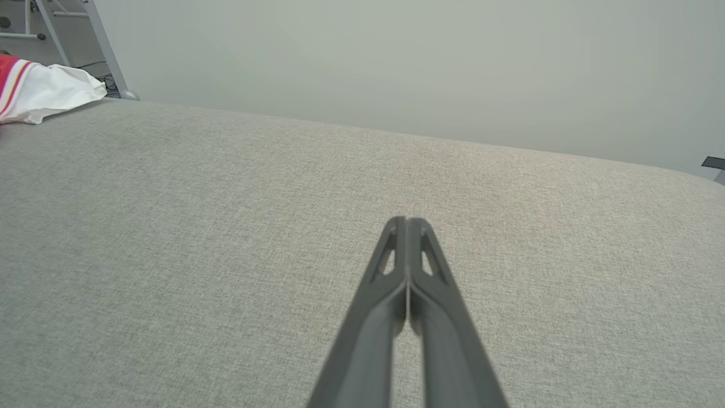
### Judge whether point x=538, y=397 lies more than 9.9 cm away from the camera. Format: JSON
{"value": true}

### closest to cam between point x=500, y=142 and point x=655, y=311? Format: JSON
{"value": "point x=655, y=311"}

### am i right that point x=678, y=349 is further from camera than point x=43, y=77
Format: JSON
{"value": false}

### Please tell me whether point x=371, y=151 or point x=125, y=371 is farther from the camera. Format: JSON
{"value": "point x=371, y=151"}

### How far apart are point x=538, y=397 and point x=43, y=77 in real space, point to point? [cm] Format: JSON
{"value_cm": 64.0}

